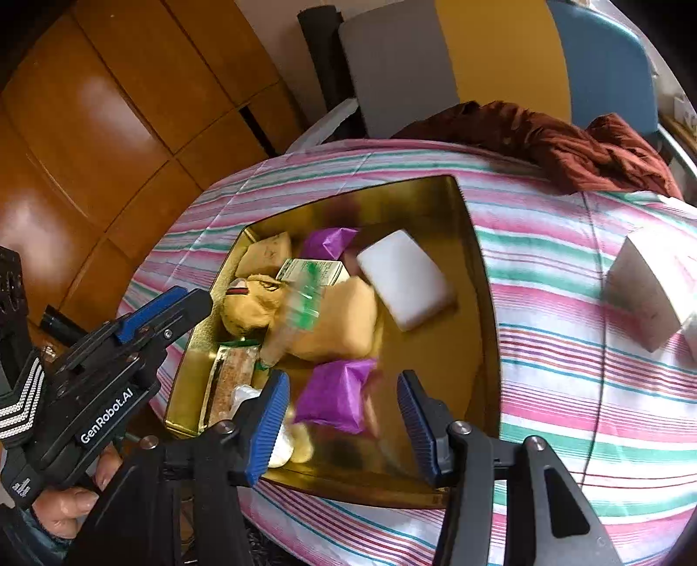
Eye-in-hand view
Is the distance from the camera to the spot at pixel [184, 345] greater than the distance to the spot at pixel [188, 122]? No
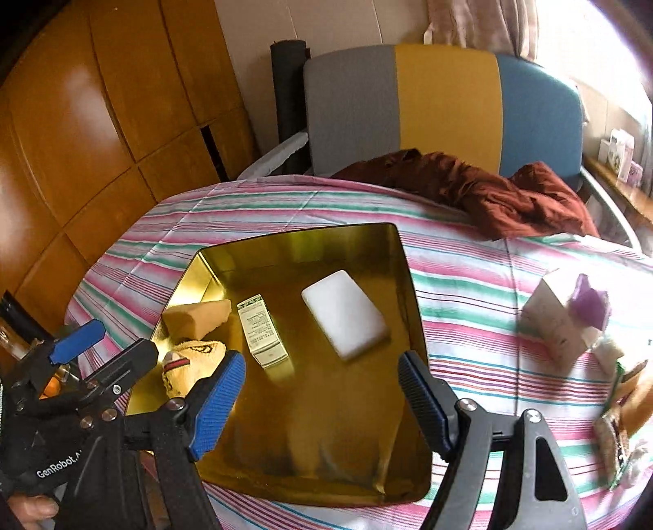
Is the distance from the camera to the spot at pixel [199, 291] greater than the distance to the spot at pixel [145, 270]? No
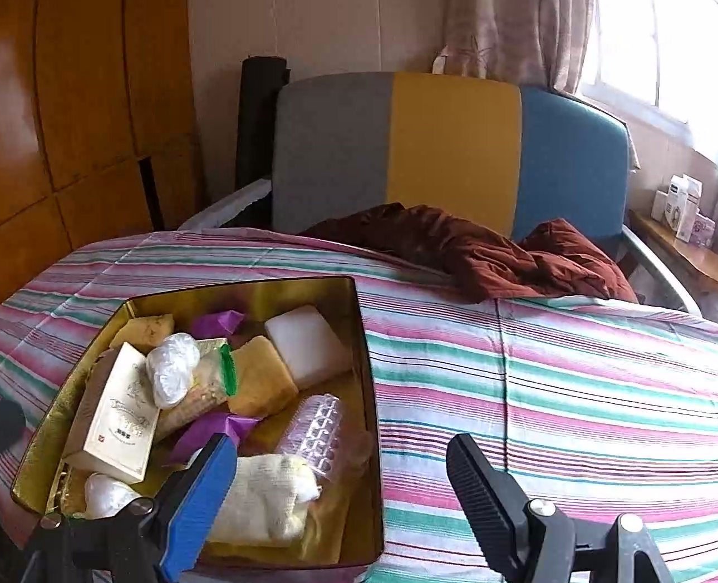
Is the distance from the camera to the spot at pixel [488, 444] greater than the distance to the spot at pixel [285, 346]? No
